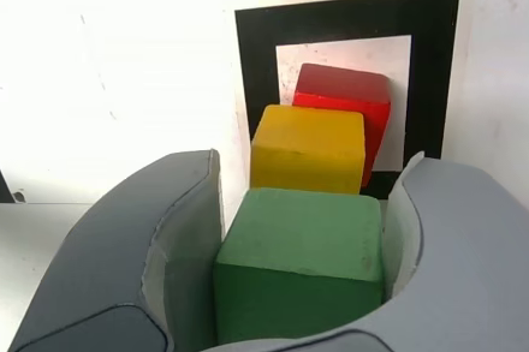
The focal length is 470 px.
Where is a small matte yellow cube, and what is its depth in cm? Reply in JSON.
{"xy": [307, 149], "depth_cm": 16.4}
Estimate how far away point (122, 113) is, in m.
0.26
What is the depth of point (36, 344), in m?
0.07
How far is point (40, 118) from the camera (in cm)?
27.9
